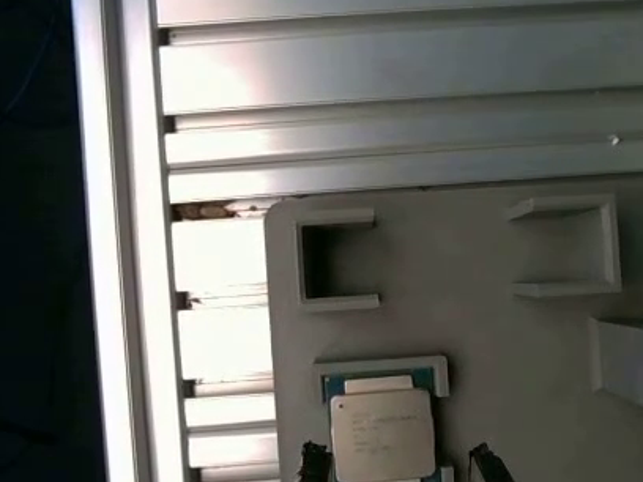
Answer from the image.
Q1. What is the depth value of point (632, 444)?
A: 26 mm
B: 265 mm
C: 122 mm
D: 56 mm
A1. B

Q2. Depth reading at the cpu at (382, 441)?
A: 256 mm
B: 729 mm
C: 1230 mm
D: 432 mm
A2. A

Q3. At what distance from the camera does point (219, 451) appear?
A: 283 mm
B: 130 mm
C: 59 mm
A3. A

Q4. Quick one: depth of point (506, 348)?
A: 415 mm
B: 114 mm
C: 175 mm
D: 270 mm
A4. D

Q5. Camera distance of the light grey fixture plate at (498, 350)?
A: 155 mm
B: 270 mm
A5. B

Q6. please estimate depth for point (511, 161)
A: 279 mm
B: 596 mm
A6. A

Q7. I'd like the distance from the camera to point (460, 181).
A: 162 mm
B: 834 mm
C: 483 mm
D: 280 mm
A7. D

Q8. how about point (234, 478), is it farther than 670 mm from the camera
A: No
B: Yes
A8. A

